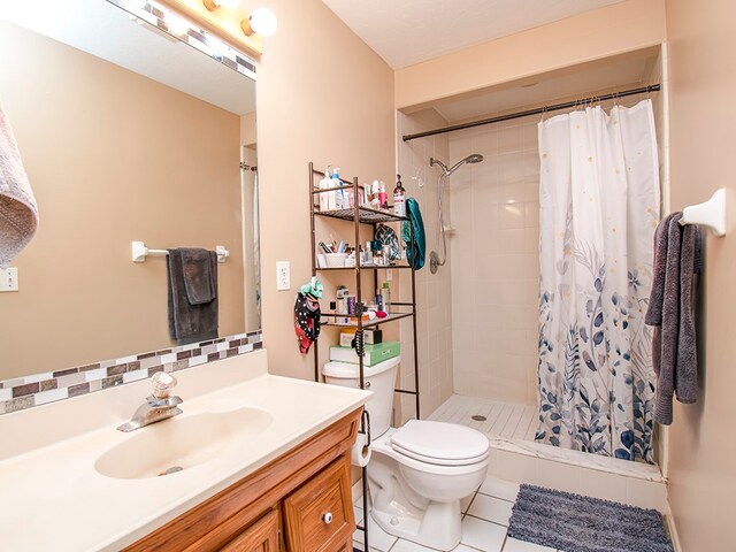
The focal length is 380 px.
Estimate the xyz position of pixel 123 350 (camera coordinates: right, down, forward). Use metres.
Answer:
(-0.67, 0.20, 1.06)

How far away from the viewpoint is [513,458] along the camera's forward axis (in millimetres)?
2115

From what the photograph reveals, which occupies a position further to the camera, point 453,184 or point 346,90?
point 453,184

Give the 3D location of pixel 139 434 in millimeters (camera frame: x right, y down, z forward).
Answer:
(-563, 390, 949)

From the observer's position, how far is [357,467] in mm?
2016

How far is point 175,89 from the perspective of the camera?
48.5 inches

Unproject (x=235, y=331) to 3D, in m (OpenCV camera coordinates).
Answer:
(-0.48, 0.20, 1.38)

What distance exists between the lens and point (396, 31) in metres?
2.10

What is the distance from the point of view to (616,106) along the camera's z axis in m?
2.11

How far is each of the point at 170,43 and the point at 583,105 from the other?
2.18m

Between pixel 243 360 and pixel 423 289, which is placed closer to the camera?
pixel 243 360

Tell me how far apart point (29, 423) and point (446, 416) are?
2.50 meters

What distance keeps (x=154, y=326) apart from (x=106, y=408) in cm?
25

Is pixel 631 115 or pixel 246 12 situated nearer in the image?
pixel 246 12

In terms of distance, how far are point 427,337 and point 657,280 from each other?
1707 mm

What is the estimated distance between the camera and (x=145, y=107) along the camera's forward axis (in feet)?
3.73

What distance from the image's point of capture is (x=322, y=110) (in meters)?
1.85

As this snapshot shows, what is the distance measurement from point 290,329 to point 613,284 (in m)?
1.72

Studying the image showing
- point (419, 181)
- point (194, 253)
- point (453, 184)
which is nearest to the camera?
point (194, 253)

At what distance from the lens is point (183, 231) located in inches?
48.4

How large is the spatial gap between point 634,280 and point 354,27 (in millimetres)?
2011

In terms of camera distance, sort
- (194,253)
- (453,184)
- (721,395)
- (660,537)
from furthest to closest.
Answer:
1. (453,184)
2. (660,537)
3. (194,253)
4. (721,395)

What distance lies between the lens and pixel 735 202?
876mm
